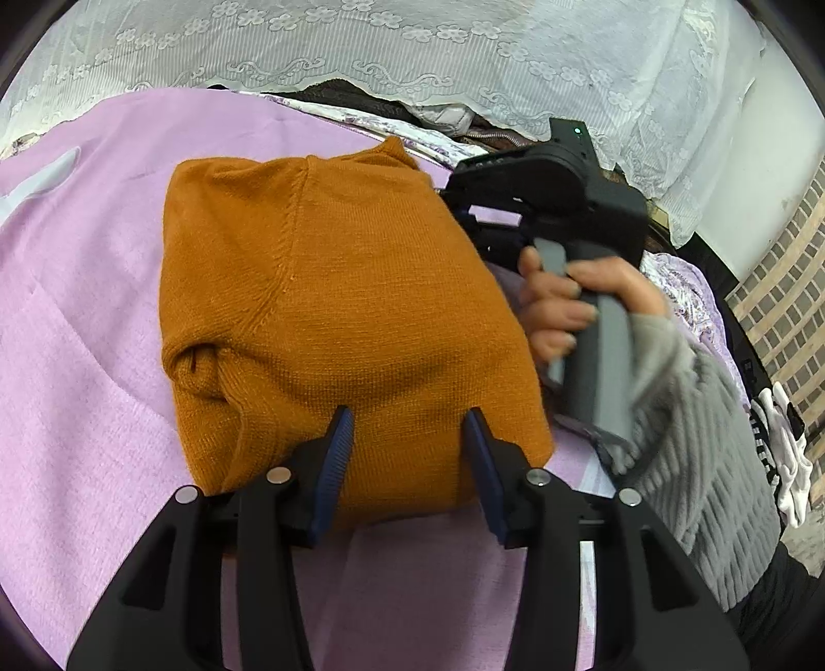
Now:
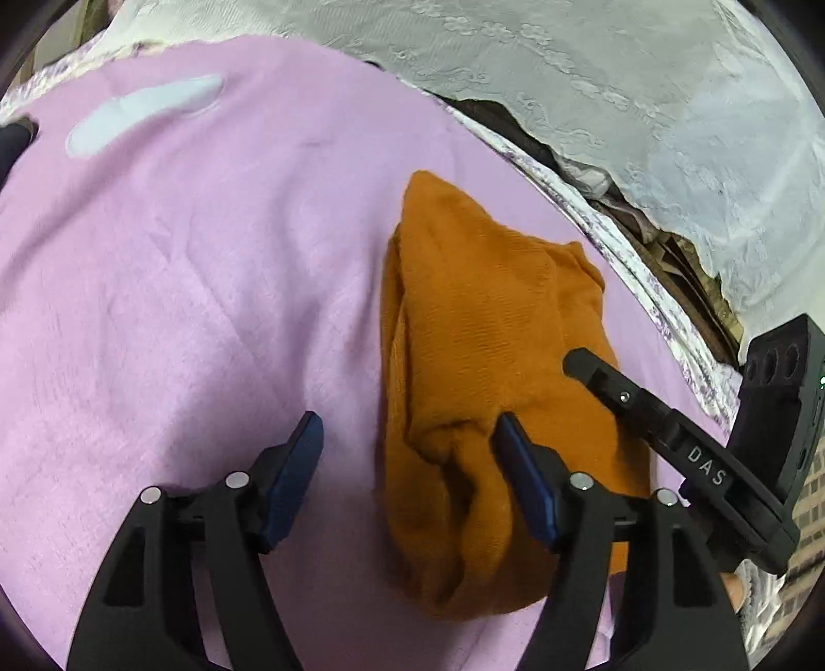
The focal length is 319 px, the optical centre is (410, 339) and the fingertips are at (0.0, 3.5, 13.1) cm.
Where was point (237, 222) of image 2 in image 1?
[72, 250]
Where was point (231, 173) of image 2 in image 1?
[75, 222]
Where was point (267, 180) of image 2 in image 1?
[98, 216]
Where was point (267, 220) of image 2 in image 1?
[91, 241]
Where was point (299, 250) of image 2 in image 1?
[118, 256]
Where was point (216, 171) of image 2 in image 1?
[65, 226]
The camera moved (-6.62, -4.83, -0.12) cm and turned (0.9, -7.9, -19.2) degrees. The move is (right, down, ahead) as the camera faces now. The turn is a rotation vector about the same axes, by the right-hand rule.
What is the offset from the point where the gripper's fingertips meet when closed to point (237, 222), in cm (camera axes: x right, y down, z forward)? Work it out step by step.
Match in image 1: (72, 250)
Lens distortion: too large to triangulate
Estimated depth ≈ 11.3 cm
Right of the camera ≈ -7.2 cm
Down from the camera ≈ -4.9 cm
From the fingertips = (right, down, depth) - fingertips = (-7.2, -4.9, 11.3) - (0.0, 3.5, 13.1) = (-7.2, -8.4, -1.8) cm
Between the fingers? no
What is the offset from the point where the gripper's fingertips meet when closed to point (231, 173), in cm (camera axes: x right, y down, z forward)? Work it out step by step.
Match in image 1: (75, 222)
Lens distortion: too large to triangulate
Estimated depth ≈ 12.6 cm
Right of the camera ≈ -9.0 cm
Down from the camera ≈ -8.4 cm
From the fingertips = (right, down, depth) - fingertips = (-9.0, -8.4, 12.6) - (0.0, 3.5, 13.1) = (-9.0, -11.9, -0.5) cm
Between the fingers? no
